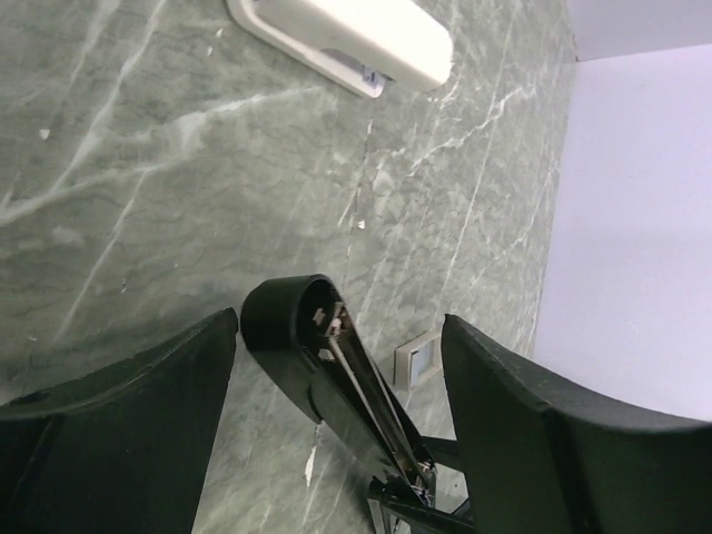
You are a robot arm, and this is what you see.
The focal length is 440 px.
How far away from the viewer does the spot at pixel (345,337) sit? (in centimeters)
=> Close to 15.0 cm.
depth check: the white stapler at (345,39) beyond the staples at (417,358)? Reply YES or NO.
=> NO.
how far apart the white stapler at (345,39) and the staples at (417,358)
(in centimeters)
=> My estimate is 21.8 cm.
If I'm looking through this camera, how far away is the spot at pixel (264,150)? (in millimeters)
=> Its depth is about 188 mm.
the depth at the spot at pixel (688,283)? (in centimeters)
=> Somewhere near 67.6 cm.
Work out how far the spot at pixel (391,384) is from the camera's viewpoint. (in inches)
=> Close to 12.3 in.
